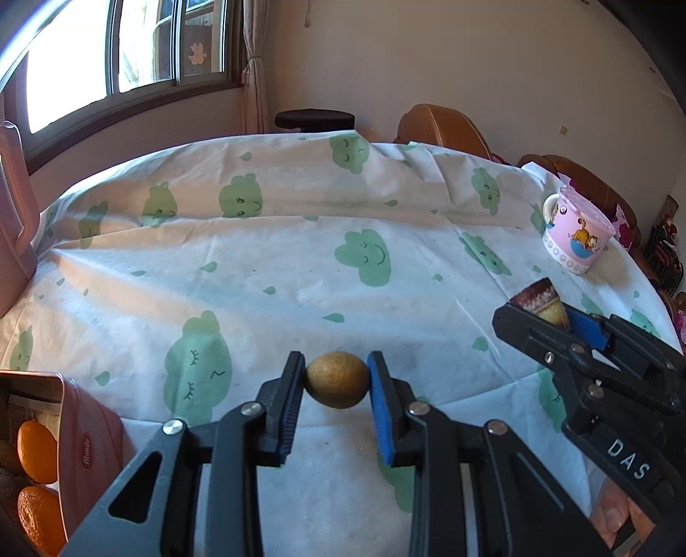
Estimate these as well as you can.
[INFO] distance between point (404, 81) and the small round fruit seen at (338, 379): 2381 millimeters
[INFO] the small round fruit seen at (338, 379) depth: 99 millimeters
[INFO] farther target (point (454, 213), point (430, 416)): point (454, 213)
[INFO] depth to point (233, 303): 162 millimeters
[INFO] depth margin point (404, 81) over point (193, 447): 1513 millimeters
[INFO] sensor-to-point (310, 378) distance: 103 millimeters
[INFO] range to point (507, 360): 145 millimeters
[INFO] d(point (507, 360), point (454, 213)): 179 millimeters
